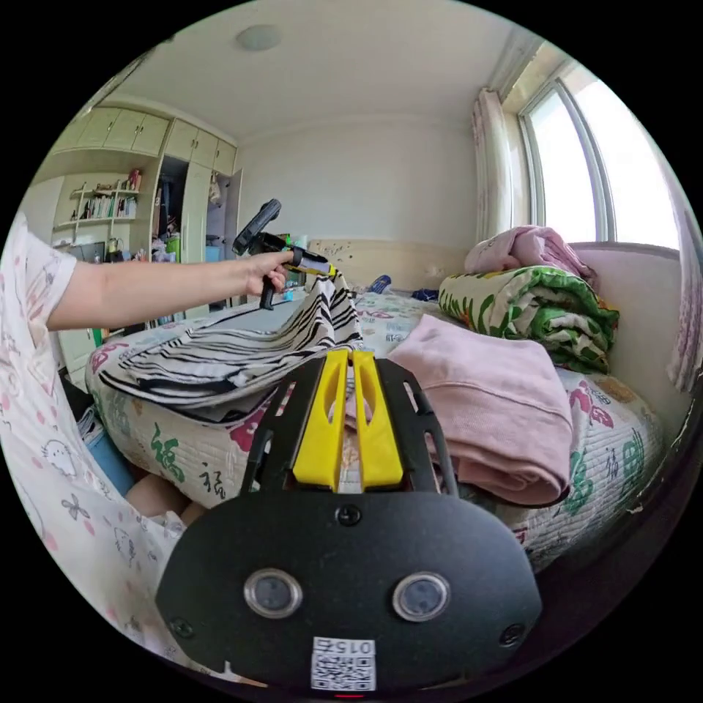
Seen from the camera, of point x=448, y=412 and point x=408, y=219 the further one is point x=408, y=219.
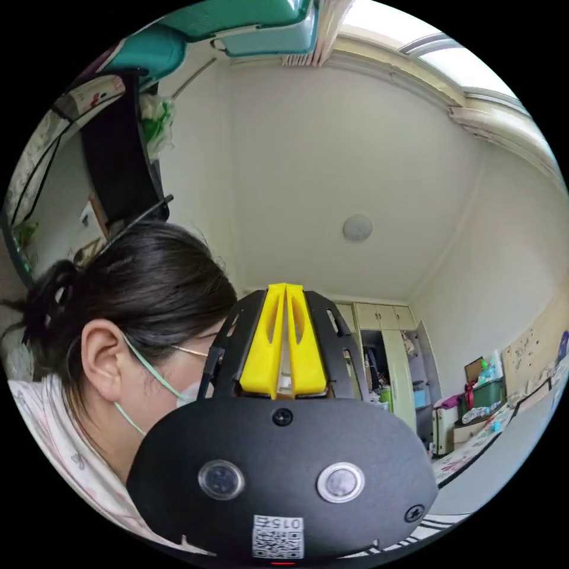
Seen from the camera, of point x=352, y=297 and point x=403, y=371 the further one is point x=352, y=297.
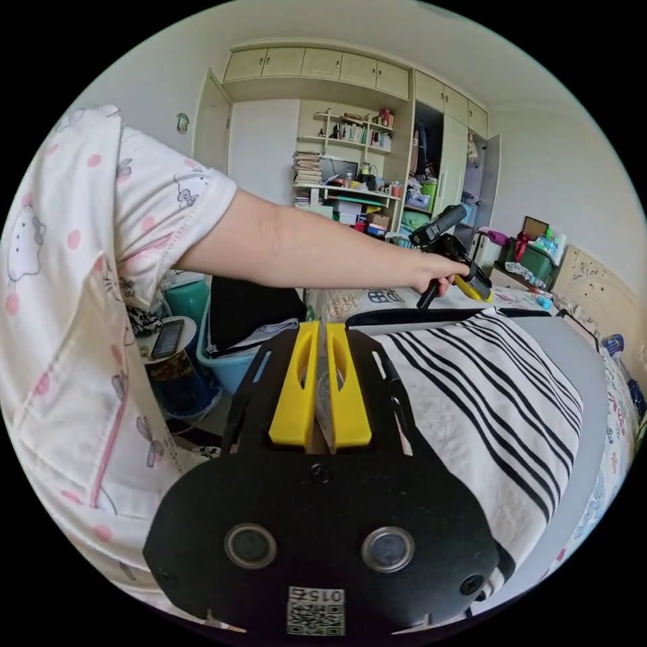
Seen from the camera, of point x=243, y=309 and point x=328, y=186 the further one is point x=328, y=186.
